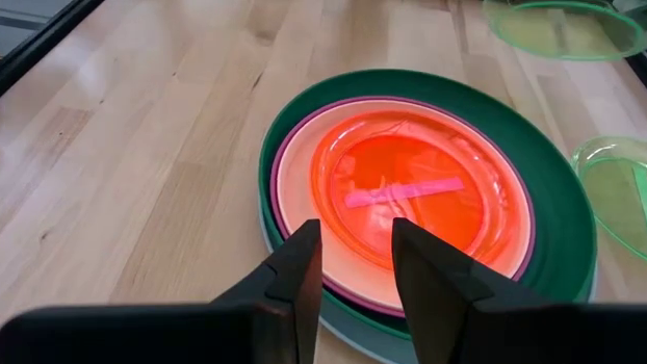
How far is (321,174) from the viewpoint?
0.830 ft

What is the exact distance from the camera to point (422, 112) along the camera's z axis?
0.297 m

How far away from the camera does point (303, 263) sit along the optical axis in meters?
0.074

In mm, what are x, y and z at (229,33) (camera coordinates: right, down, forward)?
(-114, -179, 409)

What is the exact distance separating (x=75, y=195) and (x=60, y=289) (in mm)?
76

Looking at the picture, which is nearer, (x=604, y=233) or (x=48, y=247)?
(x=48, y=247)

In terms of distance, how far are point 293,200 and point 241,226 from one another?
51 mm

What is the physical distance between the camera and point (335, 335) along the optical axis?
0.705 ft

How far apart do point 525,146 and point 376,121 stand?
135 millimetres

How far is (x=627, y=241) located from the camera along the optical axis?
11.11 inches

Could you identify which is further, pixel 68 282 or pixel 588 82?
pixel 588 82

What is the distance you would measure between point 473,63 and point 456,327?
0.431 metres

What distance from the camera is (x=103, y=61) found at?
0.355m

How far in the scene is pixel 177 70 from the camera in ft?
1.176

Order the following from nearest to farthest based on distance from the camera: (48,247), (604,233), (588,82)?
(48,247) < (604,233) < (588,82)

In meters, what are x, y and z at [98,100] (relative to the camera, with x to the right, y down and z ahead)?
(-0.215, -0.078, 0.320)

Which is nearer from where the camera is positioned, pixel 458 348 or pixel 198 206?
pixel 458 348

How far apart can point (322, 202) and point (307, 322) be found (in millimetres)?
164

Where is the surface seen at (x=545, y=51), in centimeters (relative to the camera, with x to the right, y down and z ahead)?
(30.1, -17.7, 45.8)

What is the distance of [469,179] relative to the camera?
0.268 m

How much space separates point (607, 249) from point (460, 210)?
13.9 cm

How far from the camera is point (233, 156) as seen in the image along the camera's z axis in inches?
11.61

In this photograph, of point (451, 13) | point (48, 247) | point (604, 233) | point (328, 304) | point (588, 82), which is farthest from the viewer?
point (451, 13)
